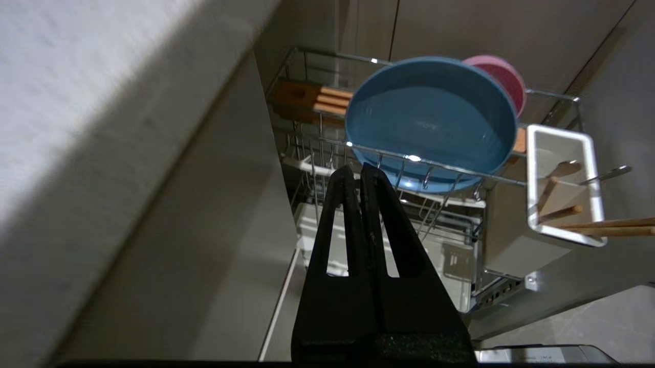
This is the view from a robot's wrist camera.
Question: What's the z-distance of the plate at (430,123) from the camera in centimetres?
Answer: roughly 44.5 centimetres

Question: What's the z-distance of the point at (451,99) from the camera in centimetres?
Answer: roughly 41.6 centimetres

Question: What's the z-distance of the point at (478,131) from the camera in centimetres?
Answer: roughly 42.4 centimetres

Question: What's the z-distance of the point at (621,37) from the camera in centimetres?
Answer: roughly 46.7 centimetres

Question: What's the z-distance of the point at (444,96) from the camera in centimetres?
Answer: roughly 41.7 centimetres

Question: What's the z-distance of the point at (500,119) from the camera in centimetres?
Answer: roughly 40.0 centimetres

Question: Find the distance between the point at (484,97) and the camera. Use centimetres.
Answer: roughly 39.5 centimetres

